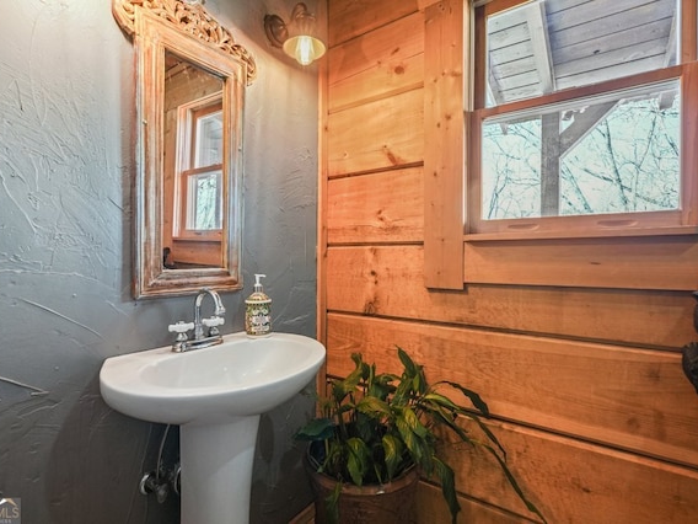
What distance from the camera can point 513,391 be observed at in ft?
3.84

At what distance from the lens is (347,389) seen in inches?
46.3

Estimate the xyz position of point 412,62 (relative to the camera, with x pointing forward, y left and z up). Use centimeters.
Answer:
(135, -23, 74)

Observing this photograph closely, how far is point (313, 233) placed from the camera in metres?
1.53

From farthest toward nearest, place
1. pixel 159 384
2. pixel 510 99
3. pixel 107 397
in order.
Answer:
pixel 510 99 → pixel 159 384 → pixel 107 397

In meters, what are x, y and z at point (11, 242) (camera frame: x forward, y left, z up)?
(0.74, 0.71, 0.04)

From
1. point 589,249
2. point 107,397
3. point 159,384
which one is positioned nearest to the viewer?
point 107,397

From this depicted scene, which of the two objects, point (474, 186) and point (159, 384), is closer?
point (159, 384)

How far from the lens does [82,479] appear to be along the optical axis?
848 millimetres

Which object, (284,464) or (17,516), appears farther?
(284,464)

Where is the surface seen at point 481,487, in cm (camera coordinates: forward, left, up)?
(122, -43, -75)

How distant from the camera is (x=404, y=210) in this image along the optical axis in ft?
4.50

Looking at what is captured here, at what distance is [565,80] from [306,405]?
4.84 ft

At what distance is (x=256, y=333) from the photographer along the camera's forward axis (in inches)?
46.3

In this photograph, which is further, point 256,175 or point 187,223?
point 256,175

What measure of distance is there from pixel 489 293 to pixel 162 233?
1.02 metres

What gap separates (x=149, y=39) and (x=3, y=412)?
37.3 inches

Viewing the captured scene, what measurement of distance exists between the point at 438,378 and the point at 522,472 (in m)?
0.37

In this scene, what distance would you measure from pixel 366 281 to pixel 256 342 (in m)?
0.52

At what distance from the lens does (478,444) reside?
1188 millimetres

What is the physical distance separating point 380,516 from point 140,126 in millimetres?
1273

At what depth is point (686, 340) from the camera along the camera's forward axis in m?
0.95

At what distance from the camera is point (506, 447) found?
3.87ft
